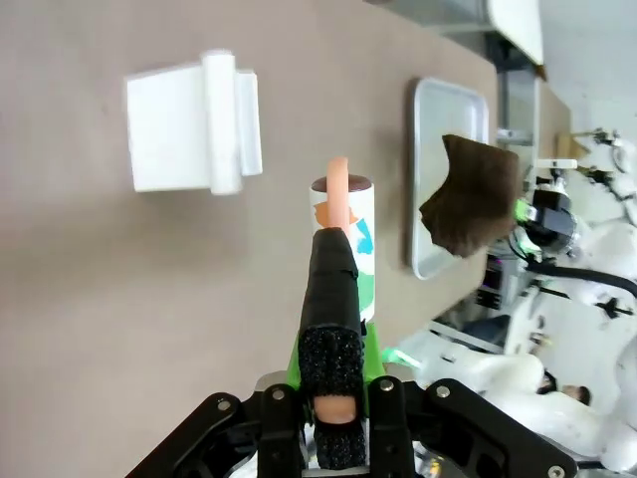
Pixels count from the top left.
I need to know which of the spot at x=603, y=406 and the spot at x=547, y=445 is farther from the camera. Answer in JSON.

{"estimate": "spot at x=603, y=406"}

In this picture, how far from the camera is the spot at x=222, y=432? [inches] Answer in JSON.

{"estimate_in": 3.7}

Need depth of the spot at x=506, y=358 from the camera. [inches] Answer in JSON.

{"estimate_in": 33.2}

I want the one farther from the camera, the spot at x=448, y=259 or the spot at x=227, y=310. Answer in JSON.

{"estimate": "spot at x=448, y=259"}

